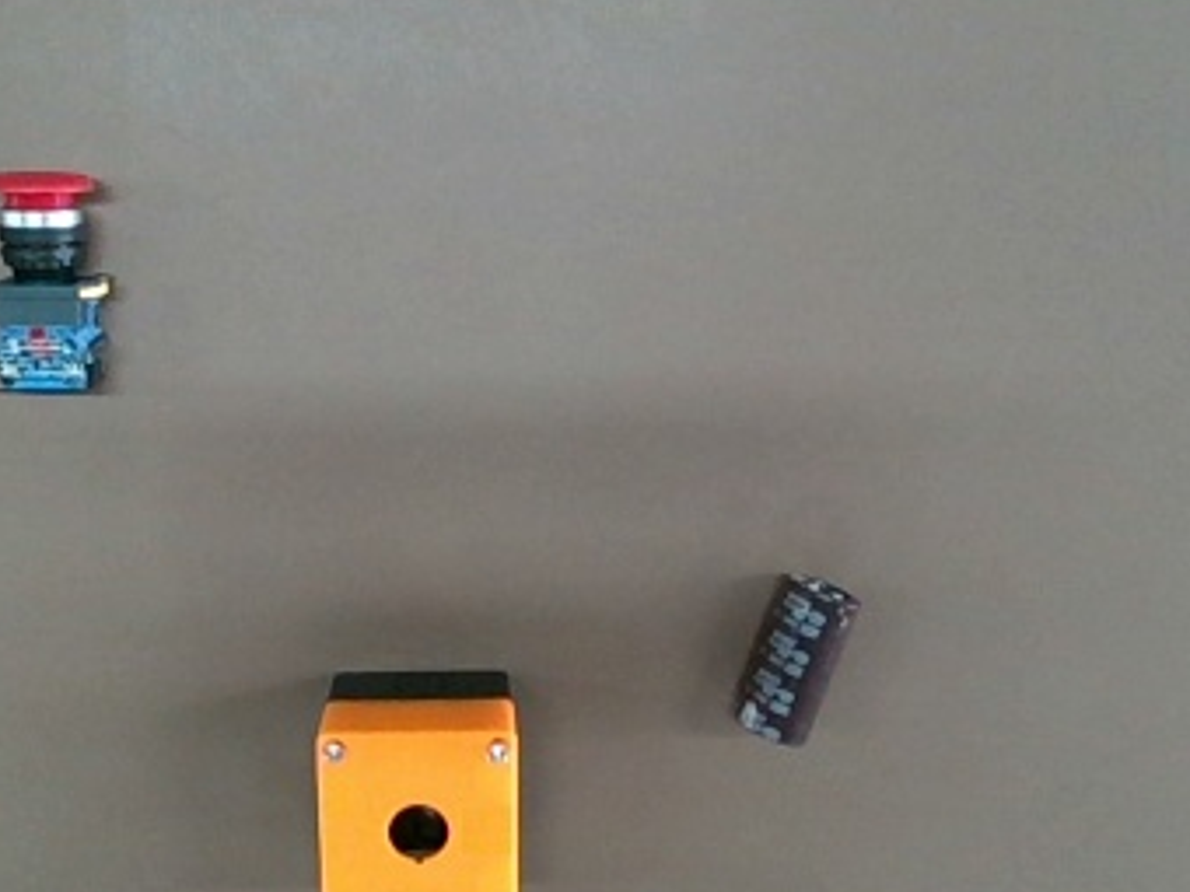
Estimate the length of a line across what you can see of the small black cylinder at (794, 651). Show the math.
True size ≈ 6.7 cm
Opposite edges: (760, 739), (823, 580)
Size in the image = √((823 - 760)² + (739 - 580)²) = 171 px
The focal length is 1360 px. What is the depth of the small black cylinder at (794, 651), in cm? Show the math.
Distance = focal length × true size / size in the image = 1360 × 6.7 / 171 = 53.3 cm
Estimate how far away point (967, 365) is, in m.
0.526
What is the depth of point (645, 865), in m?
0.568
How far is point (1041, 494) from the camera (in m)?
0.538
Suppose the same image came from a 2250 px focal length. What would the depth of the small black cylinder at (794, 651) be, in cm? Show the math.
Distance = focal length × true size / size in the image = 2250 × 6.7 / 171 = 88.2 cm
